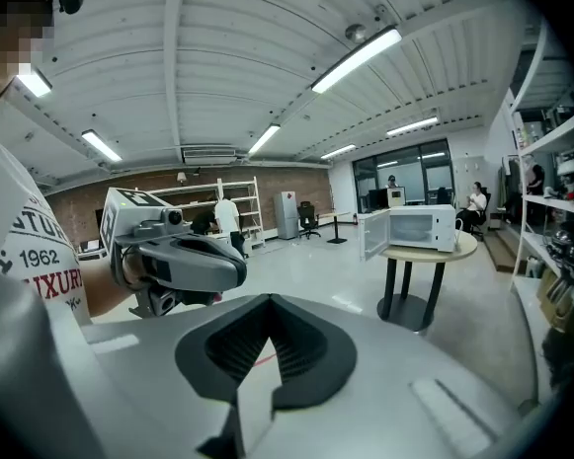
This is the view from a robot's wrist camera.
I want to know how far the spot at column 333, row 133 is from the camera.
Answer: 12.5 feet
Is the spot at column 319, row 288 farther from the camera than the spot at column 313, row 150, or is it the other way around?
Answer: The spot at column 313, row 150
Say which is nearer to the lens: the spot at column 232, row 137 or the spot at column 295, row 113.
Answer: The spot at column 295, row 113
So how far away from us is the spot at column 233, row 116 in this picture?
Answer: 7.8 feet
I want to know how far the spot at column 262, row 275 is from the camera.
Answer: 8.8 feet
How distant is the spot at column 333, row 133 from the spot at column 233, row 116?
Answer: 9.4 feet
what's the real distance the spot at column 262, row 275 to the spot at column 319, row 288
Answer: 3.7 feet
